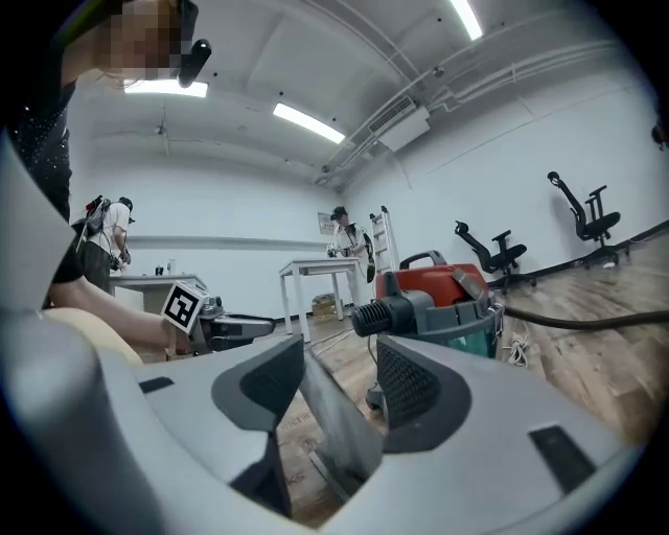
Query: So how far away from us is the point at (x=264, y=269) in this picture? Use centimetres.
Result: 282.2 cm
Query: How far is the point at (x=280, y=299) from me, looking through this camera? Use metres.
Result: 2.885 m
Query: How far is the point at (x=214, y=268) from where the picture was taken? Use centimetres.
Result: 228.0 cm
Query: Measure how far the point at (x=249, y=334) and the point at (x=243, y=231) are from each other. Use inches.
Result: 113.6 in
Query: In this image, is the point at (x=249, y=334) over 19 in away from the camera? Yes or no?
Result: no
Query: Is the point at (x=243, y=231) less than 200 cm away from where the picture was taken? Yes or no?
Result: no
